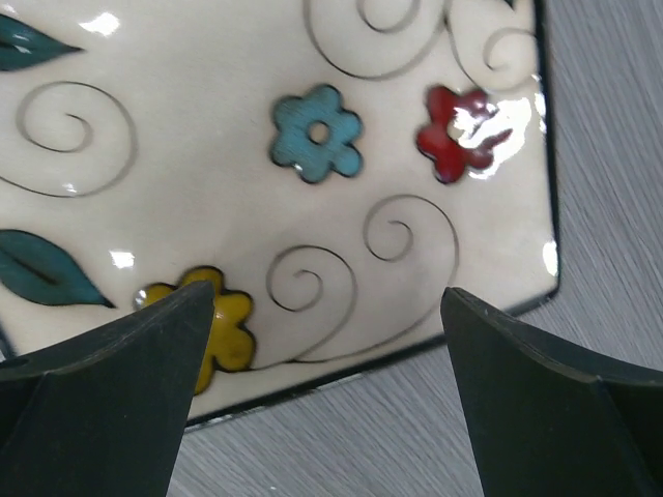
**Question:** Please report the distance between the lens and the spot at pixel <65, 334>.
**Answer:** Roughly 14.1 cm.

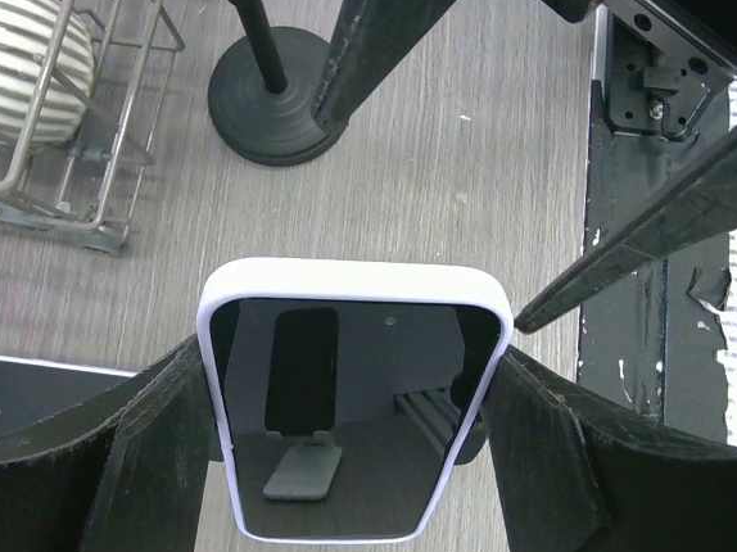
**Question:** Please report the distance between the lens and the spot at pixel <468, 467>.
**Answer:** Roughly 8.5 cm.

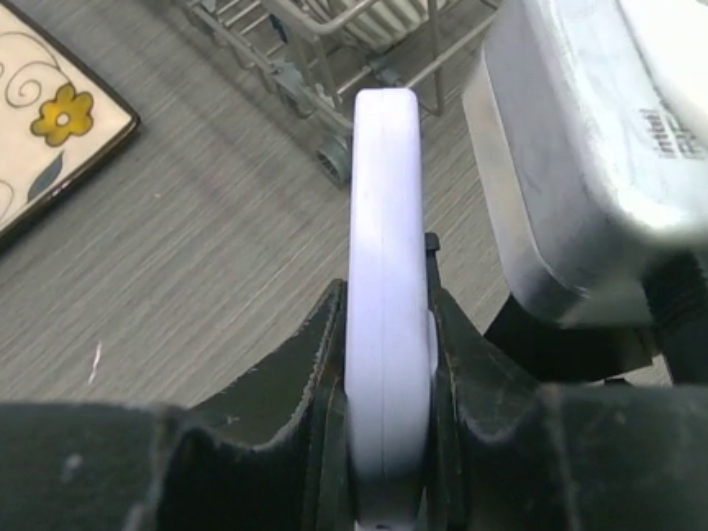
**Question:** Please report the distance between the lens and the spot at pixel <461, 213>.
**Answer:** Roughly 39.2 cm.

